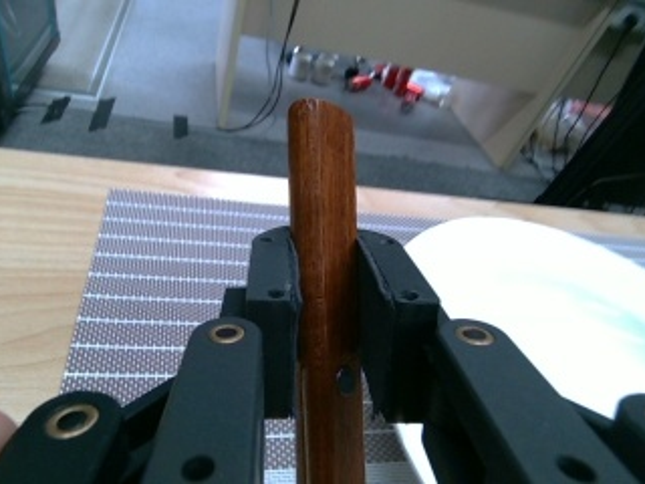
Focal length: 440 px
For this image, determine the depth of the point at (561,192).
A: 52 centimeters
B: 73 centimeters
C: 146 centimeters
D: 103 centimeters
C: 146 centimeters
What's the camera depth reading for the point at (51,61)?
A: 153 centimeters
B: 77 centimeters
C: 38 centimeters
A: 153 centimeters
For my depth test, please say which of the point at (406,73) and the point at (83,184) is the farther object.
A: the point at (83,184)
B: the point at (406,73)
B: the point at (406,73)
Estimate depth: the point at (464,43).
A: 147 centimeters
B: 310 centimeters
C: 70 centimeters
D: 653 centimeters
A: 147 centimeters
